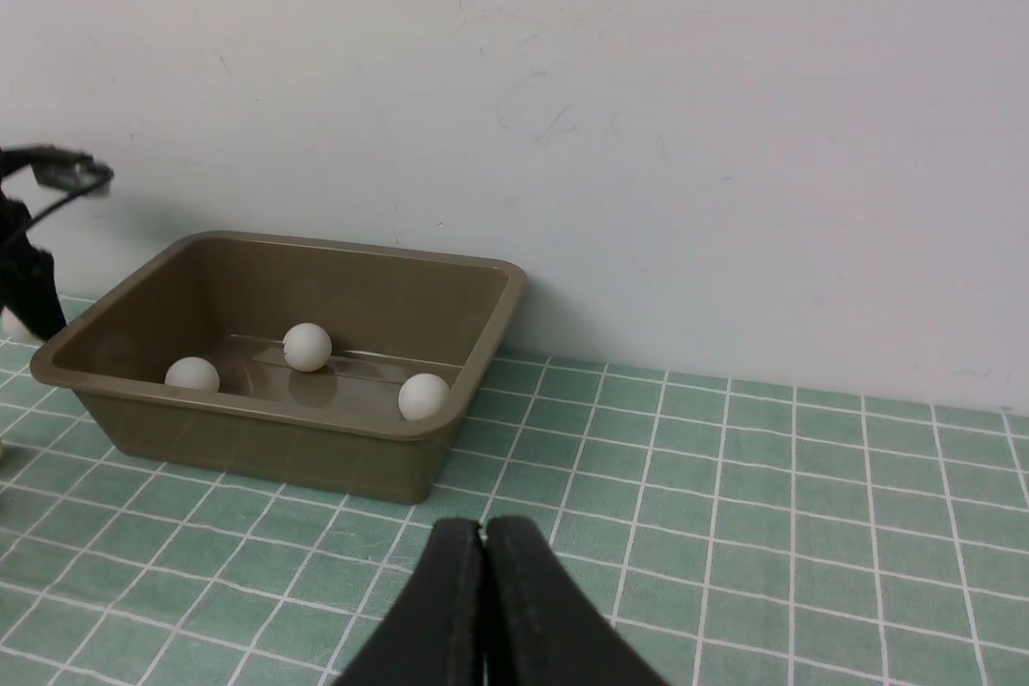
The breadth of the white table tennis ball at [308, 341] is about 4cm.
